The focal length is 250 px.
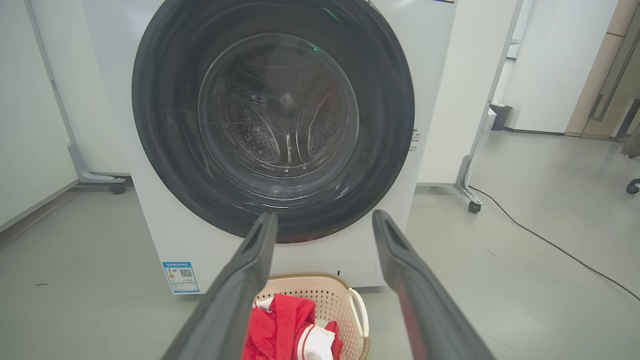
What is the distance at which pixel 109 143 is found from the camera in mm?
946

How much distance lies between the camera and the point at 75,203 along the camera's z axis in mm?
851

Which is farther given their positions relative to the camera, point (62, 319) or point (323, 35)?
point (62, 319)

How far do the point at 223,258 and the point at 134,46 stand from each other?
44.0 centimetres

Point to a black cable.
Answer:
[549, 242]

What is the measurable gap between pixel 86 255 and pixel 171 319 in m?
0.349

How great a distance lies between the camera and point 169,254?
53.2 centimetres

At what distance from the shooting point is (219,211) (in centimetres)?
42.6

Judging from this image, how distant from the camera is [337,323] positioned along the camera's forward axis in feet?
1.681

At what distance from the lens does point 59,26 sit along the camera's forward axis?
2.462 ft

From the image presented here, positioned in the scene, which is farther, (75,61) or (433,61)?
(75,61)

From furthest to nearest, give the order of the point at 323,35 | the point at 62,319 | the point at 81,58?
the point at 81,58, the point at 62,319, the point at 323,35

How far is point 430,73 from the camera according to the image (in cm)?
37.4

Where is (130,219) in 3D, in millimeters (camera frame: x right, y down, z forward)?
(-636, 159, 804)

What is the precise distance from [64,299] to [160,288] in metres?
0.202

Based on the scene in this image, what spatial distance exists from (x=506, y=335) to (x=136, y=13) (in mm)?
1011

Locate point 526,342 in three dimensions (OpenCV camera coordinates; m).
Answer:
(0.524, 0.430, 0.585)

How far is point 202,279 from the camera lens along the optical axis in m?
0.581

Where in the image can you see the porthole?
(278,107)
